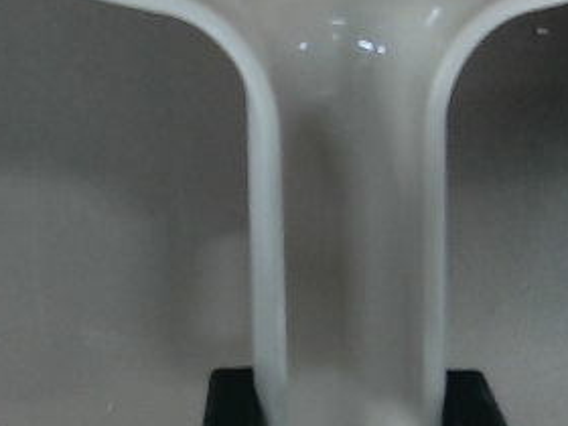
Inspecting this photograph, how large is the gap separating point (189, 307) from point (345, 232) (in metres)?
0.081

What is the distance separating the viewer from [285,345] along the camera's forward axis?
14.9 cm

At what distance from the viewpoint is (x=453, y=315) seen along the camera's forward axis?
0.238 m

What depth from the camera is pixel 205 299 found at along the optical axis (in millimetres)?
231

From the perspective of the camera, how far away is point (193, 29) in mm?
207

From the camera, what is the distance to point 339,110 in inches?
6.28

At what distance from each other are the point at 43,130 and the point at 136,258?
3.7 cm

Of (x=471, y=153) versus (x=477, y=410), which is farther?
(x=471, y=153)

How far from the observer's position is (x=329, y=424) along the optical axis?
15.9cm

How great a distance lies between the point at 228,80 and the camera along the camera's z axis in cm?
21.3

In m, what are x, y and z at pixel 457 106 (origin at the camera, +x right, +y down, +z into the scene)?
(0.040, -0.025, 0.219)

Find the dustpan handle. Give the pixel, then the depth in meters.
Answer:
(347, 309), 0.161 meters

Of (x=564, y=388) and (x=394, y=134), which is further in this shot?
(x=564, y=388)

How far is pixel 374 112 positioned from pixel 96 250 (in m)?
0.093

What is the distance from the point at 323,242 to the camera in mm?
160

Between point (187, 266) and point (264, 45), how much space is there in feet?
0.291

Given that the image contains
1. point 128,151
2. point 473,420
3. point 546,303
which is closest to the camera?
point 473,420

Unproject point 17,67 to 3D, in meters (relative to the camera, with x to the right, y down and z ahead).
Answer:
(-0.059, -0.032, 0.208)
